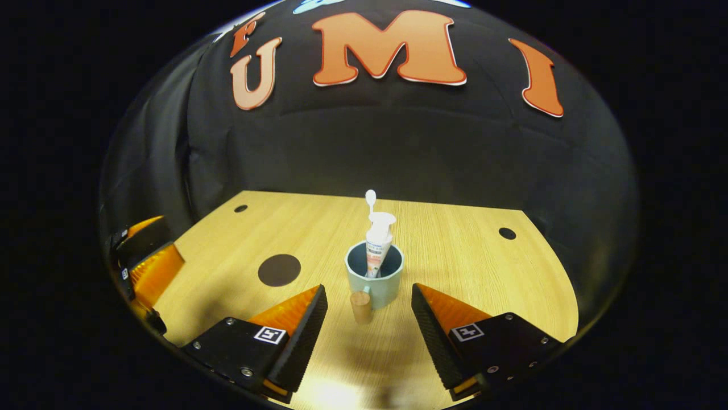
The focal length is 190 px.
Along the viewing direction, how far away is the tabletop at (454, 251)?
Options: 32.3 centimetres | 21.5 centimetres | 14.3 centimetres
32.3 centimetres
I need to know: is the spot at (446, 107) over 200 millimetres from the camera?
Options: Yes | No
Yes
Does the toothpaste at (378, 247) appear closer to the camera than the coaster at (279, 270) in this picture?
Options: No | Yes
Yes
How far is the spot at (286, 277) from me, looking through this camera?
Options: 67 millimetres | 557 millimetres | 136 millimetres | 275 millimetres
275 millimetres
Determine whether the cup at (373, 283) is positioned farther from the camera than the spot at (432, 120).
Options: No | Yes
No
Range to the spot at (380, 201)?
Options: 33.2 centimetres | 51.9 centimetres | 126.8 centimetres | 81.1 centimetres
51.9 centimetres
